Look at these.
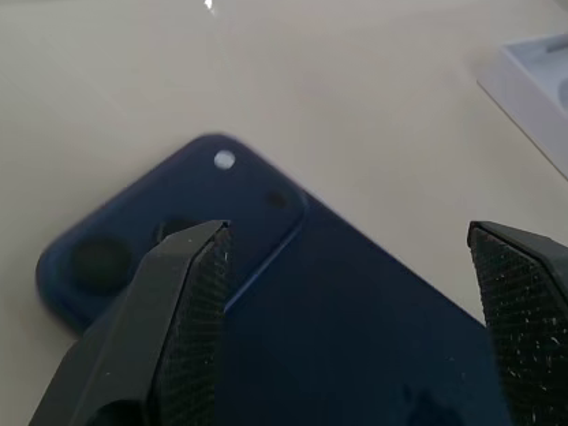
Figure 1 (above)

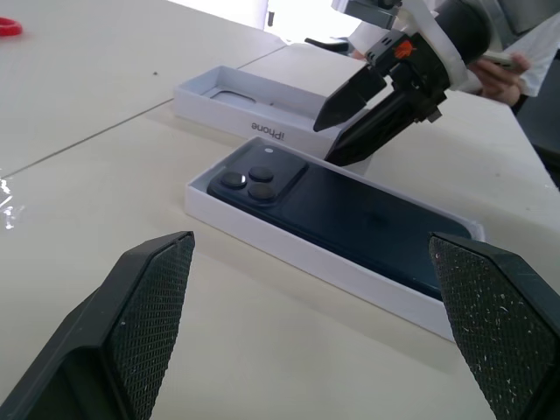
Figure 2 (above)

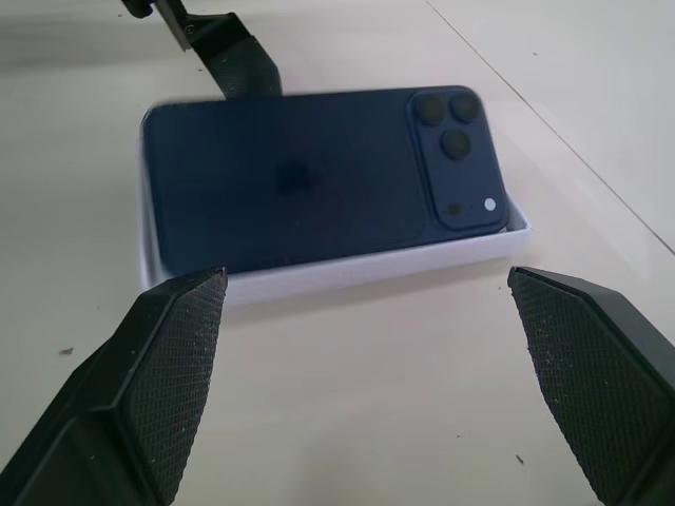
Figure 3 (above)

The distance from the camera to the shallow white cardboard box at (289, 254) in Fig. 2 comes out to 19.1 cm.
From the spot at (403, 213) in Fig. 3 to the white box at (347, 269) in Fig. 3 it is 3.4 cm.
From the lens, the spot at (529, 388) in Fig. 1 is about 7.9 cm away.
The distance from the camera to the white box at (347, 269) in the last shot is 16.7 cm.
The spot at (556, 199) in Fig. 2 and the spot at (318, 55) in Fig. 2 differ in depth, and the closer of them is the spot at (556, 199) in Fig. 2.
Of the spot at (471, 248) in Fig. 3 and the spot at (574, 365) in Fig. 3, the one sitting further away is the spot at (471, 248) in Fig. 3.
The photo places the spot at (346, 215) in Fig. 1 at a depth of 18.5 cm.
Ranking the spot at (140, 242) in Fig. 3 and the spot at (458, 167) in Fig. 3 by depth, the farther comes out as the spot at (458, 167) in Fig. 3.
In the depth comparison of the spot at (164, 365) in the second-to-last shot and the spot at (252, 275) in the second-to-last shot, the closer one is the spot at (164, 365) in the second-to-last shot.
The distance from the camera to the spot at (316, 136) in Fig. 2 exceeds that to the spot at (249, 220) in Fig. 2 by 8.4 cm.
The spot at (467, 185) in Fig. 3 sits 18.8 cm from the camera.
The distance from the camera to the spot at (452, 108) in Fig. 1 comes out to 23.9 cm.
